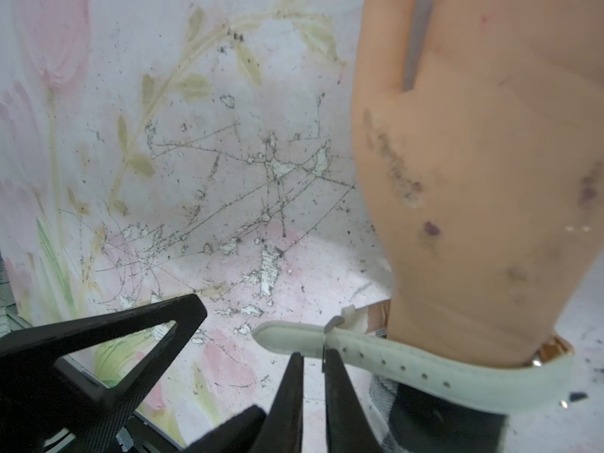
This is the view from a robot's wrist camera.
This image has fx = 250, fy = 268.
The distance from the surface at (259, 147) to the surface at (96, 136) is 16.6 cm.
Straight-line distance, the surface at (406, 379) to the surface at (409, 198): 5.8 cm.
The z-distance from the camera to the surface at (259, 147) is 14.9 cm.
The depth of the surface at (282, 302) is 16.9 cm.
Looking at the surface at (409, 198) and the surface at (31, 315), what sits nearer the lens is the surface at (409, 198).
The camera sees the surface at (406, 379) at a depth of 8.6 cm.
The distance from the camera to the surface at (96, 136) comes out to 21.8 cm.
Relative to the camera, the surface at (37, 402) sits at a depth of 11.4 cm.
